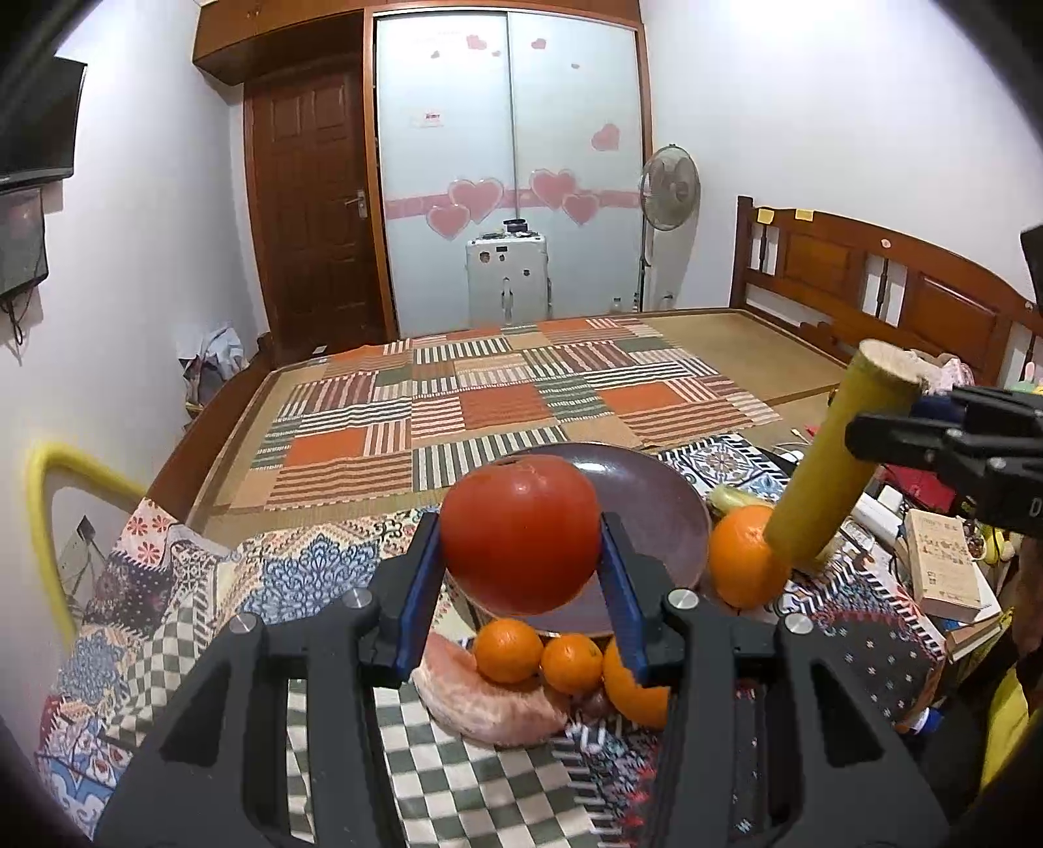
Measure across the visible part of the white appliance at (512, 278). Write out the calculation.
Real size ≈ 35.2 cm
Edge pixels: (468, 281), (547, 276)
Apparent size = sqrt((547 - 468)^2 + (281 - 276)^2) = 79 px
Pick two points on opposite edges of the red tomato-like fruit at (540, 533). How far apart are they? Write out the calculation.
Real size ≈ 4.2 cm
Edge pixels: (442, 543), (599, 528)
Apparent size = sqrt((599 - 442)^2 + (543 - 528)^2) = 158 px
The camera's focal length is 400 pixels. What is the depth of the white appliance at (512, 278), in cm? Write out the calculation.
Depth = focal length * real size / apparent size = 400 * 35.2 / 79 = 178.2 cm
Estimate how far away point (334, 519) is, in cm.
57.3
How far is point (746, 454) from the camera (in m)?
0.36
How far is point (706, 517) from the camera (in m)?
0.26
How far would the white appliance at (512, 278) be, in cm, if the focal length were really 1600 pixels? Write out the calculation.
Depth = focal length * real size / apparent size = 1600 * 35.2 / 79 = 712.9 cm
